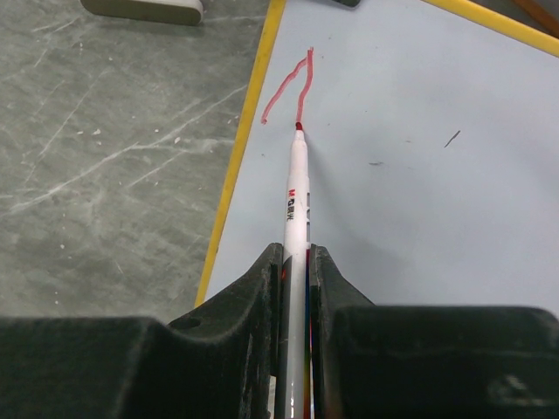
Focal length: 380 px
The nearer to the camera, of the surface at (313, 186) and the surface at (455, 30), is the surface at (455, 30).
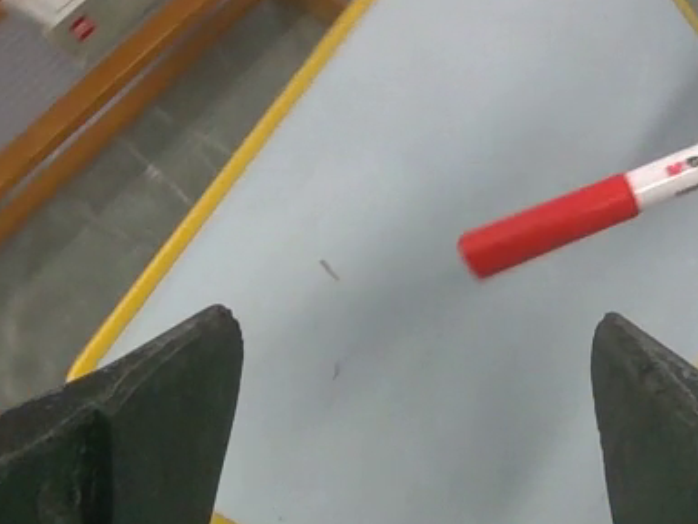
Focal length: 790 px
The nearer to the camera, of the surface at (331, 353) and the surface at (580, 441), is the surface at (331, 353).
